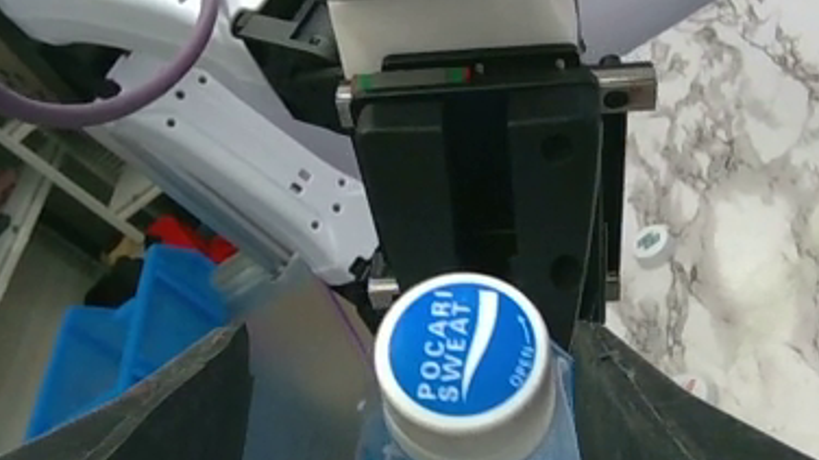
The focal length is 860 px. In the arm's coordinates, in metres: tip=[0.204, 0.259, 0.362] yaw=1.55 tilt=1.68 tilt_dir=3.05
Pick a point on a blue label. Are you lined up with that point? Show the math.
Blue label: pixel (462, 352)
Going straight down, the gripper lands at: (408, 340)
Gap right in the picture ≈ 0.010 m
Gap up in the picture ≈ -0.007 m
Picture right, in the arm's axes = (cos(yaw), sin(yaw)) = (cos(1.55), sin(1.55)) = (0.021, 1.000)
Picture up, in the arm's axes = (-sin(yaw), cos(yaw)) = (-1.000, 0.021)
Move = gap right × picture right + gap up × picture up = 0.010 × (0.021, 1.000) + (-0.007) × (-1.000, 0.021) = (0.007, 0.010) m
Target = tip + move = (0.204, 0.259) + (0.007, 0.010) = (0.211, 0.269) m
Distance to move = √(0.007² + 0.010²) = 0.012 m
Lined up (within 0.02 m)? 0.012 < 0.02, so yes
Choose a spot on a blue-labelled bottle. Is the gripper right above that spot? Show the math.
Blue-labelled bottle: pixel (467, 456)
Going straight down, the gripper lands at: (408, 340)
Gap right in the picture ≈ 0.002 m
Gap up in the picture ≈ -0.017 m
Picture right, in the arm's axes = (cos(yaw), sin(yaw)) = (cos(1.55), sin(1.55)) = (0.021, 1.000)
Picture up, in the arm's axes = (-sin(yaw), cos(yaw)) = (-1.000, 0.021)
Move = gap right × picture right + gap up × picture up = 0.002 × (0.021, 1.000) + (-0.017) × (-1.000, 0.021) = (0.017, 0.002) m
Target = tip + move = (0.204, 0.259) + (0.017, 0.002) = (0.221, 0.261) m
Distance to move = √(0.017² + 0.002²) = 0.017 m
Lined up (within 0.02 m)? 0.017 < 0.02, so yes
